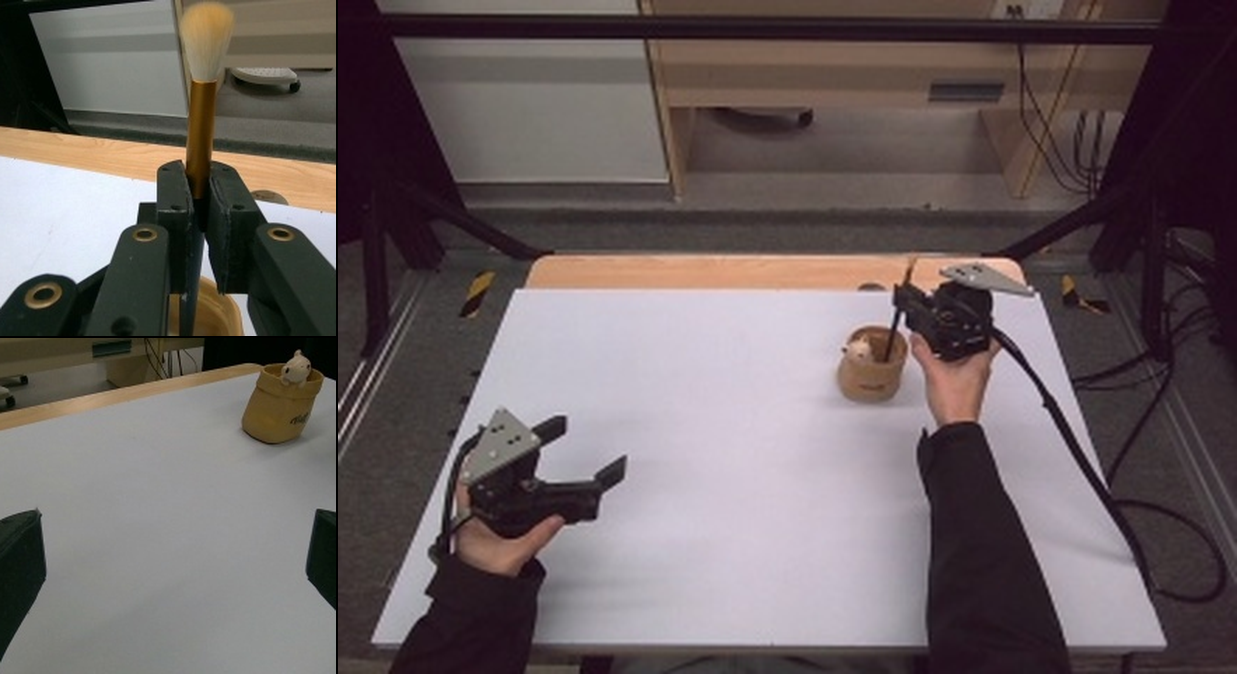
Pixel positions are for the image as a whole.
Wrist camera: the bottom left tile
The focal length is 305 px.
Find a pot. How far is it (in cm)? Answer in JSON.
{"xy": [279, 404], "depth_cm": 35.2}
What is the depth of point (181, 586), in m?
0.22
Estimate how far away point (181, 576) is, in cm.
23.0
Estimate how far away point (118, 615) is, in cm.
20.5
